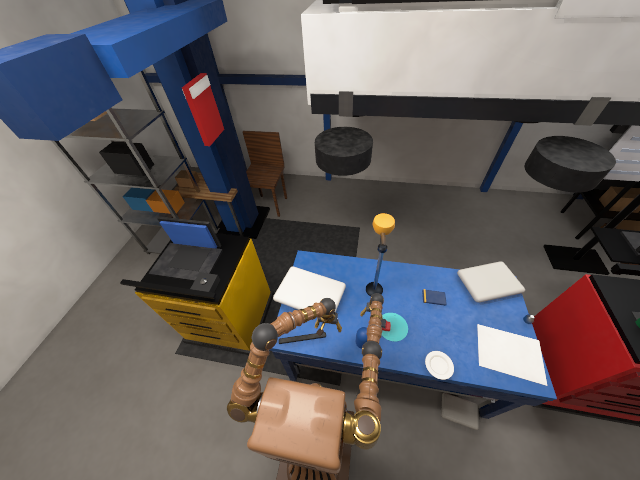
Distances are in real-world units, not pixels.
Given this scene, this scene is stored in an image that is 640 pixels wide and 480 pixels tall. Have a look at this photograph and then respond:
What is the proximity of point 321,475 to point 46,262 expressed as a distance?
2998mm

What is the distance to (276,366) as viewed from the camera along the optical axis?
233.1cm

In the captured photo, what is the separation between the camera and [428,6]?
4.940 feet

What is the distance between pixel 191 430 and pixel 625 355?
2.777m

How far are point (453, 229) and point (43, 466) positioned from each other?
4238mm

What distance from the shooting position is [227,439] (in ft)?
6.637

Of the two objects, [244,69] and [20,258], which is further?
[244,69]

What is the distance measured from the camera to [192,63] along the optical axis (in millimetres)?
2052

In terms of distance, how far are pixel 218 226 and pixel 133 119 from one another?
149.0cm

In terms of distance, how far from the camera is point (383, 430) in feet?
6.607

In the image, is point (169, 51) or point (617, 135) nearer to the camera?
point (169, 51)

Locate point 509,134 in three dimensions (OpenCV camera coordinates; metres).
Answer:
(2.157, -1.201, 3.092)

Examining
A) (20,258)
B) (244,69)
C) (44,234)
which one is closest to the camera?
(20,258)

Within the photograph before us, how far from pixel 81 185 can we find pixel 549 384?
415.2cm

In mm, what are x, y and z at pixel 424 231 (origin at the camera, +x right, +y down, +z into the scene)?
(1264, -103, 3287)

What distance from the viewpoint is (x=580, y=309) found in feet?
5.625

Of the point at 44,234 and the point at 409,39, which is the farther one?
the point at 44,234

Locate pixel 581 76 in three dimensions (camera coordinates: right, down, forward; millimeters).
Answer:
(1520, -951, 1579)

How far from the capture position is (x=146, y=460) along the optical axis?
196.4 cm

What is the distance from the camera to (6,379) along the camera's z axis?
2.356 meters

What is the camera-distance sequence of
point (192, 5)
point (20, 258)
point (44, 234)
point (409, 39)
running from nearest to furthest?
point (409, 39) → point (192, 5) → point (20, 258) → point (44, 234)

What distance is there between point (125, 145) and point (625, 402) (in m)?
4.052

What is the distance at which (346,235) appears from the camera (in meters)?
3.283
